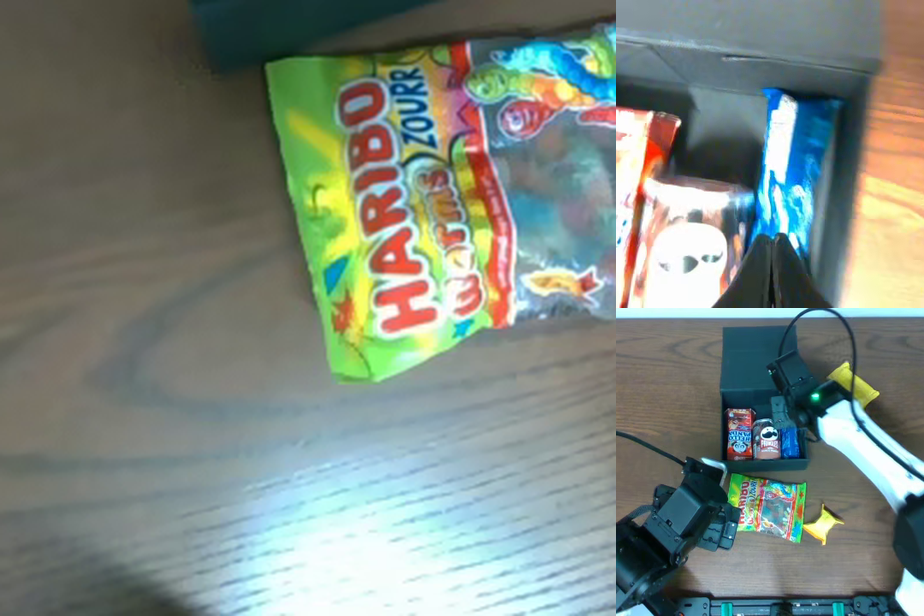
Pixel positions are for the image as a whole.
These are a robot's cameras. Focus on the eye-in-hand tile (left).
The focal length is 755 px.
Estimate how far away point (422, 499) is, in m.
0.319
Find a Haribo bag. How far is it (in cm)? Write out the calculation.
Position in the image: (515, 198)
Opposite edges: (486, 39), (530, 318)
Apparent span = sqrt((530 - 486)**2 + (318 - 39)**2) = 282 px
Physical span ~ 11.9 cm
Distance = focal length * physical span / apparent span = 755 * 11.9 / 282 = 31.9 cm
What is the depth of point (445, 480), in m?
0.319
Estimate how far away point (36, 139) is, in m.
0.339
